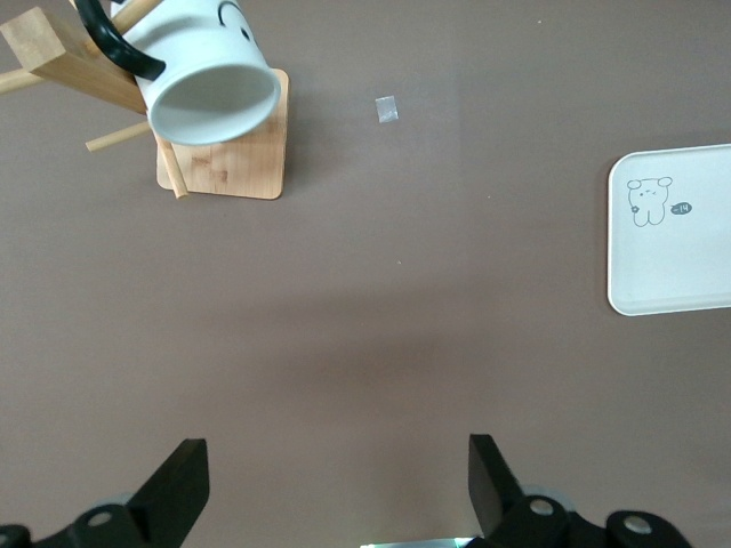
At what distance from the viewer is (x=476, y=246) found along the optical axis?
1.950 feet

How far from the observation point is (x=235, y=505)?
26.00 inches

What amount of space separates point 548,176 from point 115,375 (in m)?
0.655

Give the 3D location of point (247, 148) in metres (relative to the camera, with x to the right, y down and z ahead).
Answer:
(-0.155, -0.166, 0.562)

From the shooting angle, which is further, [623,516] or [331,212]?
[331,212]

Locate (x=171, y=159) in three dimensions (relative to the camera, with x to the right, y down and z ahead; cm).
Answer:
(-15.4, -9.3, 34.2)

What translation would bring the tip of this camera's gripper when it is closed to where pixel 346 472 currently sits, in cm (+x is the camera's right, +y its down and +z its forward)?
(-2.3, 22.4, 48.8)

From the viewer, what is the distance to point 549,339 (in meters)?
0.618

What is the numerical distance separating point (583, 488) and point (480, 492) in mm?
652

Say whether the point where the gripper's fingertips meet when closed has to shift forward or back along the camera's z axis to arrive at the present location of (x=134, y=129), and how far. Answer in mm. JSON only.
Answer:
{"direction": "forward", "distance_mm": 258}

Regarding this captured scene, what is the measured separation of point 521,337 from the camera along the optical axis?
61.8 centimetres

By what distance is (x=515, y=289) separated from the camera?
605 mm

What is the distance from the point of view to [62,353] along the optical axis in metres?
0.615

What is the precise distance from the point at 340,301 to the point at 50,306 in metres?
0.399

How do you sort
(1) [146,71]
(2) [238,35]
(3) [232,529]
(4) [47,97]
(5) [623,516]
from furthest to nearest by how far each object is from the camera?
(3) [232,529]
(4) [47,97]
(2) [238,35]
(1) [146,71]
(5) [623,516]

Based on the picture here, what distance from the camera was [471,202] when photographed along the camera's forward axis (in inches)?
23.00

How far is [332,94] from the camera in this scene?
0.558 m

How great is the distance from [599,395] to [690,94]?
419mm

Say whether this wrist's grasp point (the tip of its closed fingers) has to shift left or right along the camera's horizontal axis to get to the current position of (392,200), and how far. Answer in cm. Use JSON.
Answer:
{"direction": "right", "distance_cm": 4.1}

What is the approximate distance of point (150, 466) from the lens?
646 millimetres

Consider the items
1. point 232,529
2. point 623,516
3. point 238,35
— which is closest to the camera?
point 623,516

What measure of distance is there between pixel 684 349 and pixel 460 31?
534 millimetres

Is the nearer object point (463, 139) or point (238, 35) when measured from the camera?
point (238, 35)

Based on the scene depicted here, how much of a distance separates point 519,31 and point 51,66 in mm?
511

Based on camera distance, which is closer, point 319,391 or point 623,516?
point 623,516

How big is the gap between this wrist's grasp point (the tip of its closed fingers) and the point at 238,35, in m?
0.254

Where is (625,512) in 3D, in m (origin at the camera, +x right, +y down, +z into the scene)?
(0.058, 0.053, 0.100)
